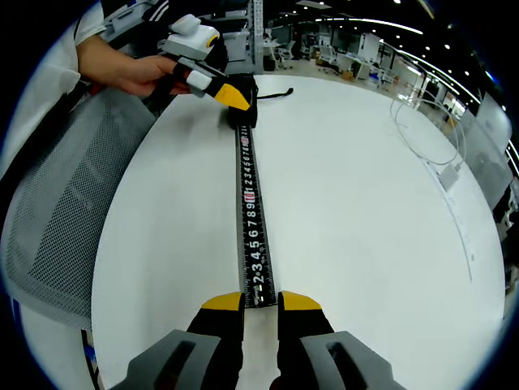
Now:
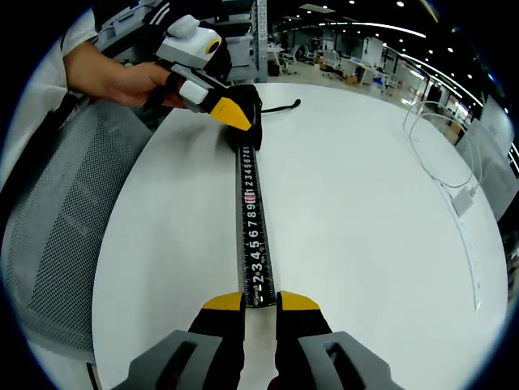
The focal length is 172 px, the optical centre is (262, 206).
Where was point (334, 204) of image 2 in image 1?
[325, 171]
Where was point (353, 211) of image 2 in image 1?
[343, 178]
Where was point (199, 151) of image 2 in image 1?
[202, 131]
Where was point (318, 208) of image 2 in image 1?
[310, 173]
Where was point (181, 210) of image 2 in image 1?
[187, 177]
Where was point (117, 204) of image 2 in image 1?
[124, 178]
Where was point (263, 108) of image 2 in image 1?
[258, 94]
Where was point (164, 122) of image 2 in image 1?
[167, 108]
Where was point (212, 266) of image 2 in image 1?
[216, 220]
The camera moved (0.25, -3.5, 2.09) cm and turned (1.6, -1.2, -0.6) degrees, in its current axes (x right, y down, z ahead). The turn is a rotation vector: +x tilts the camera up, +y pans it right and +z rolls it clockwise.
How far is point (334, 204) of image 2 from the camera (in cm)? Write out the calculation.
Same point in image 1: (325, 171)
Lens distortion: too large to triangulate
Depth ≈ 18.0 cm
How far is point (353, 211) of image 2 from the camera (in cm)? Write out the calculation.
Same point in image 1: (343, 178)
Lens distortion: too large to triangulate
Depth ≈ 17.5 cm
